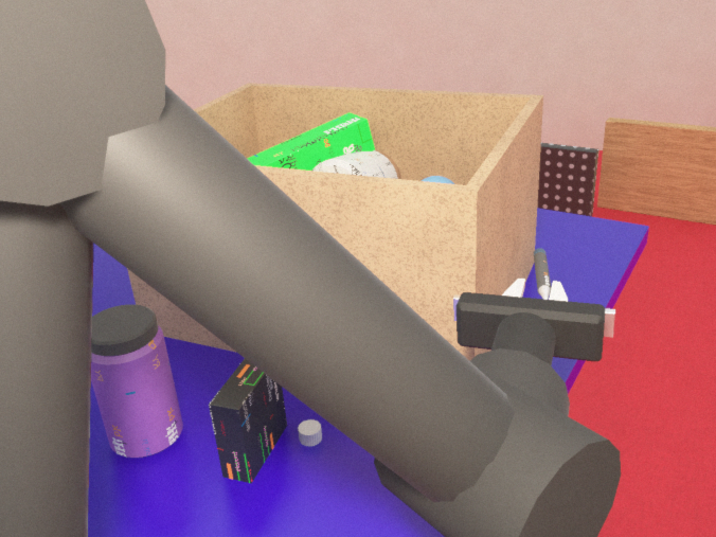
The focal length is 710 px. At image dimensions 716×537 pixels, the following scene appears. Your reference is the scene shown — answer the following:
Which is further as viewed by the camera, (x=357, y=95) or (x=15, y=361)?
(x=357, y=95)

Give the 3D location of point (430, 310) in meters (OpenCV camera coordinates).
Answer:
(0.067, 0.039, 0.663)

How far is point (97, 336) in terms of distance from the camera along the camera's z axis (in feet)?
1.967

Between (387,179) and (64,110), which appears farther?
(387,179)

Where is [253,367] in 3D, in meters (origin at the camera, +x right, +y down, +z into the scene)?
(-0.092, 0.087, 0.628)

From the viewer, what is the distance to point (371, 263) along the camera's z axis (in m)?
0.664

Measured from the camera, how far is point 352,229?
2.148 feet

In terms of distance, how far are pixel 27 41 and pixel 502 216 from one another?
526 millimetres

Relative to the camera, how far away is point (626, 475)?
6.131 feet

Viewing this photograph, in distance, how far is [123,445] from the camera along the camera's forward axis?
64.1 cm

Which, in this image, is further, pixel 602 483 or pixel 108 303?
pixel 108 303

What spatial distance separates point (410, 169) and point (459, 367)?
58.4 cm

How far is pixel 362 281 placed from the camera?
34.0 cm

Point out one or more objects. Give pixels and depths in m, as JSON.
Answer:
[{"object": "box", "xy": [247, 422], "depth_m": 0.596}, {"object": "marker", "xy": [541, 273], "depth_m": 0.607}, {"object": "jar", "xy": [133, 381], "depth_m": 0.609}, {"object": "cap", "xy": [309, 432], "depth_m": 0.651}]

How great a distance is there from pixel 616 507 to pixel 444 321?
53.41 inches

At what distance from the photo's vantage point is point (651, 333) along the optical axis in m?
2.414

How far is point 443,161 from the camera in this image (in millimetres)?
903

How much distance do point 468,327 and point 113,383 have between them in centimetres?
30.3
